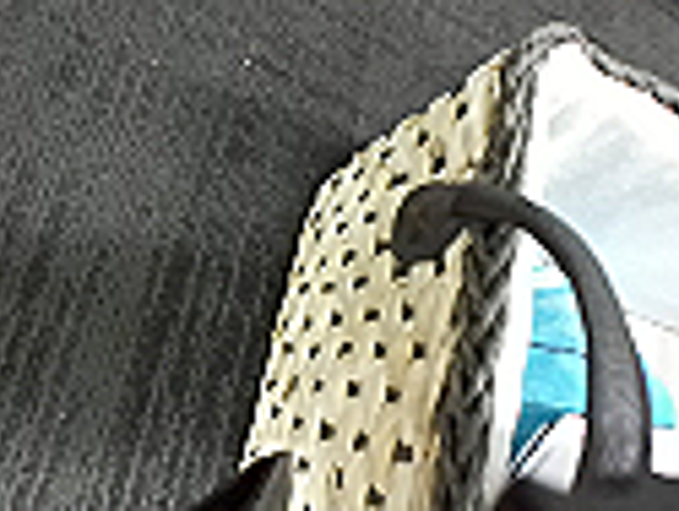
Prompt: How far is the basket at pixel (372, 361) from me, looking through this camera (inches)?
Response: Roughly 7.1 in.

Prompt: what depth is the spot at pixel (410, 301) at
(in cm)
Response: Roughly 17.1 cm.

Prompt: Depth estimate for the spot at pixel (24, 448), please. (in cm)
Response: Roughly 22.4 cm.

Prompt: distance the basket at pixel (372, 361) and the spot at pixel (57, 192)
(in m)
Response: Roughly 0.187 m.

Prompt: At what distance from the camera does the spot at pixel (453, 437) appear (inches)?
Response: Roughly 5.1 in.

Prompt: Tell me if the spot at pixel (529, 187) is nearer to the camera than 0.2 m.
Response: Yes.

